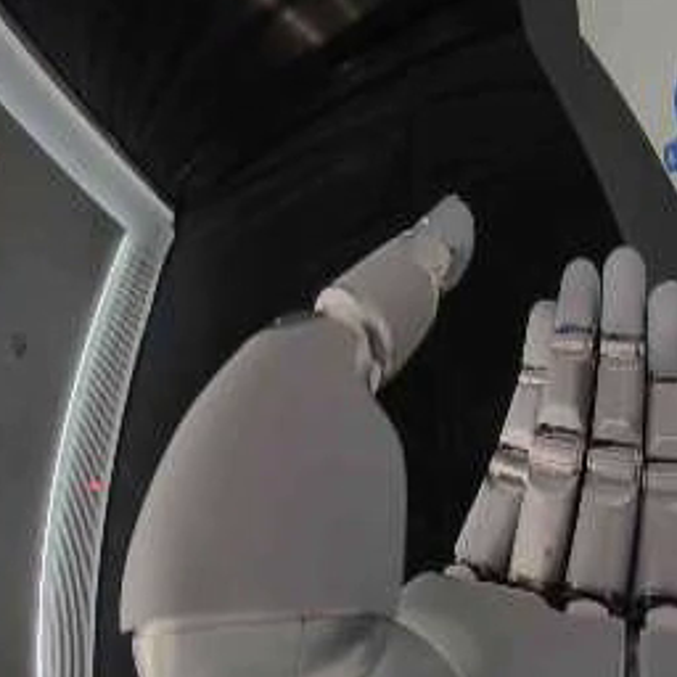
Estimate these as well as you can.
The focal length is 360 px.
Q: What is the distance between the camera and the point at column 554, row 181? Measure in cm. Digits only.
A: 71.2
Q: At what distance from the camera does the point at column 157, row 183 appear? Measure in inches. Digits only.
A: 64.9
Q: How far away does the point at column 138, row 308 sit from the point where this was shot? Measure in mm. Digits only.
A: 1500
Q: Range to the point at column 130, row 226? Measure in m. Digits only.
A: 1.496
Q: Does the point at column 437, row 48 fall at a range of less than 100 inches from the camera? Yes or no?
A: Yes
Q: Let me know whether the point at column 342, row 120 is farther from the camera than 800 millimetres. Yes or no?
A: Yes
